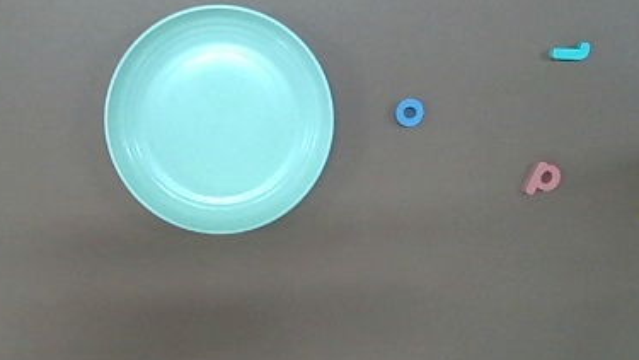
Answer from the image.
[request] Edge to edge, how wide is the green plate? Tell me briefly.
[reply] My estimate is 195 mm.
